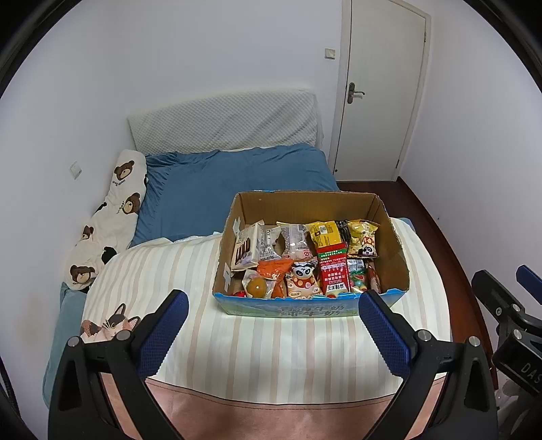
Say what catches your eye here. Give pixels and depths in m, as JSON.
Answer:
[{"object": "striped cream bedspread", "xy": [169, 270], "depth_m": 0.394}]

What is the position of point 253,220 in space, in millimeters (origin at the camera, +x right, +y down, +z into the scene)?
(-42, -21, 487)

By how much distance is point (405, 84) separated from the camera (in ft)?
4.227

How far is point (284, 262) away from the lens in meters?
0.381

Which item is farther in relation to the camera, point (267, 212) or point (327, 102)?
point (327, 102)

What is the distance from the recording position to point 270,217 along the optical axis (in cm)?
47.7

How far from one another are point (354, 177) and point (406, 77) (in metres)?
1.282

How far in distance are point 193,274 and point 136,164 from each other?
0.997m

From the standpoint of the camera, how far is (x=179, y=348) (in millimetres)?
305

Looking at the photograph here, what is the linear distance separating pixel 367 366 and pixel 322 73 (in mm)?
1851

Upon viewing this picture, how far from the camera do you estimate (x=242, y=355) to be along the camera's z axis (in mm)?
304

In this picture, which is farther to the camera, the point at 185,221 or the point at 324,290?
the point at 185,221

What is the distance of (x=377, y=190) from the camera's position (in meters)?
2.125

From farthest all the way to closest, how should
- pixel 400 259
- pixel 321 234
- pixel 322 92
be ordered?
pixel 322 92 > pixel 321 234 > pixel 400 259

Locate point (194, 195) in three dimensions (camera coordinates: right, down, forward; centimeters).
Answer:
(-40.0, -18.0, 102.6)

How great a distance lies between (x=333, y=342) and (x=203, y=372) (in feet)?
0.750

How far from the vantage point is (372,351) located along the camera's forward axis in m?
0.291

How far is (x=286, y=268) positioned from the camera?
37.3 centimetres
